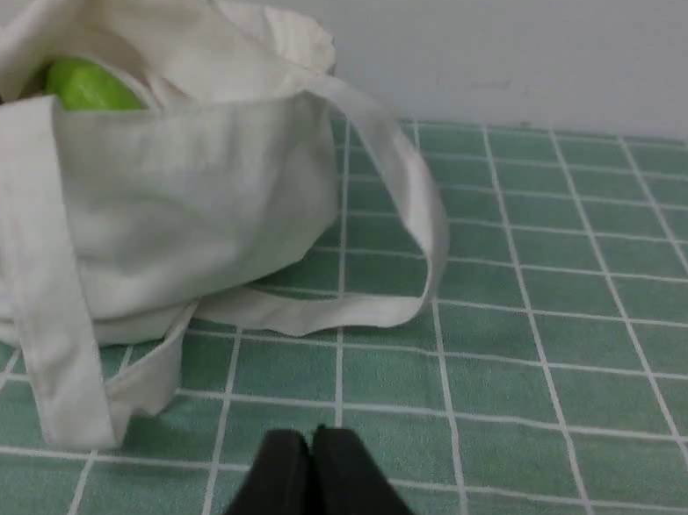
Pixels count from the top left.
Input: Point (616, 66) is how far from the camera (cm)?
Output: 58.9 centimetres.
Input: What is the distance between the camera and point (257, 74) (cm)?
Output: 39.4 centimetres.
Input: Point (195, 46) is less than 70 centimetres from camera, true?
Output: Yes.
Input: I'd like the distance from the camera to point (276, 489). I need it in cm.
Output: 8.9 centimetres.
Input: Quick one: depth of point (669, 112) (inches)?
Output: 24.1 inches.
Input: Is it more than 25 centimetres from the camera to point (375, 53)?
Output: Yes.
